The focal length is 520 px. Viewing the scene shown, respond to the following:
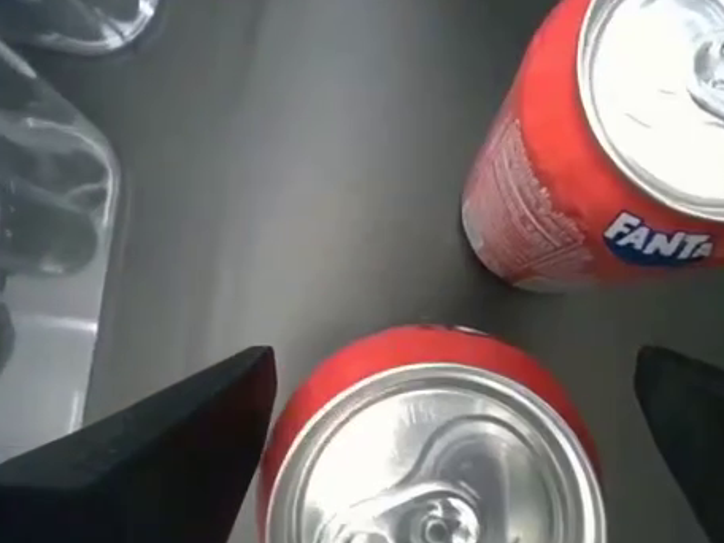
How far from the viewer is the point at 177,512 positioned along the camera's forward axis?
0.07 m

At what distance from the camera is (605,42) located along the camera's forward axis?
0.08m

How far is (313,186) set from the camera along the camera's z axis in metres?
0.21

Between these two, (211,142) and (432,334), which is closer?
(432,334)

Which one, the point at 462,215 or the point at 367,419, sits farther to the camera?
the point at 462,215

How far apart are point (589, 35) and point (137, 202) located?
17.9 centimetres

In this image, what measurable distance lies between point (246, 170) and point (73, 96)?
75 millimetres

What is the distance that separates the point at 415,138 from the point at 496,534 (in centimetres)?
16.0

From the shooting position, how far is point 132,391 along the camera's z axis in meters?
0.20

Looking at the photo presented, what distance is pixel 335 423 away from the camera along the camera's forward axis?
7.8 cm

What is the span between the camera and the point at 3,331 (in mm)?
208

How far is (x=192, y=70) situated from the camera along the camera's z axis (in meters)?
0.21

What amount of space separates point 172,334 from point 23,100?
0.11 metres

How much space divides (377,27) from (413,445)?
184 millimetres

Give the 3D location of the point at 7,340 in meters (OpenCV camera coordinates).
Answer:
(-0.133, 0.026, 0.208)

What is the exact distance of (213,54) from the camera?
214 mm

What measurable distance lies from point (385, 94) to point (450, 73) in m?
0.03

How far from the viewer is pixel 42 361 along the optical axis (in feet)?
0.68

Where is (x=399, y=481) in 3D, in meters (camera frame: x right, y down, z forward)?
(0.006, 0.031, 0.075)

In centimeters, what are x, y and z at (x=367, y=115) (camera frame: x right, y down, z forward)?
(0.3, -6.2, 20.8)

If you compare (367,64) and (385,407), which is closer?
(385,407)
